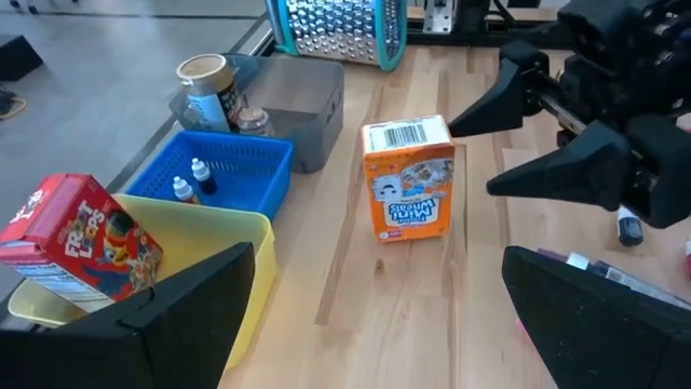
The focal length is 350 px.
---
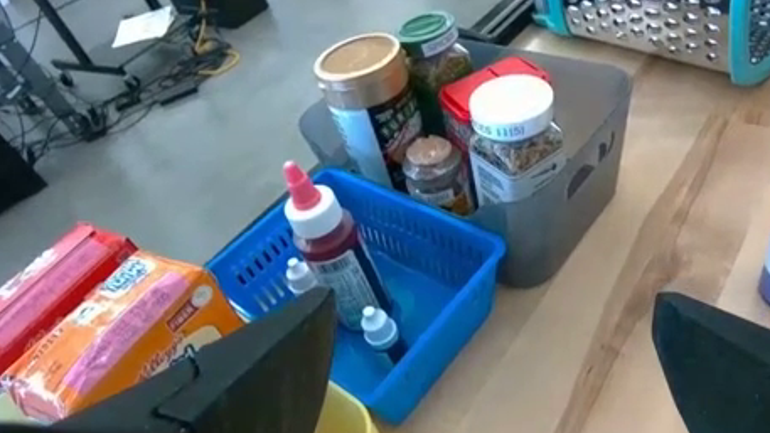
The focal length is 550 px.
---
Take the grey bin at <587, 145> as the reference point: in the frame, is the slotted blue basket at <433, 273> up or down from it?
down
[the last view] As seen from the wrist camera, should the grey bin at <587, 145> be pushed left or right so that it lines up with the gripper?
left
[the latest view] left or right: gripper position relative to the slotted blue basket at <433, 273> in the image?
right
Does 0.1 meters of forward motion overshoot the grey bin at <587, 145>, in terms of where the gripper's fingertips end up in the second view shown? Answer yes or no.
No.
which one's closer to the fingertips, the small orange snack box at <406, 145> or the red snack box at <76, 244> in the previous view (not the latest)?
small orange snack box
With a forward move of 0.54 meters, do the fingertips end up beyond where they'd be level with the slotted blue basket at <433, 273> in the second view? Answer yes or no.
Yes.
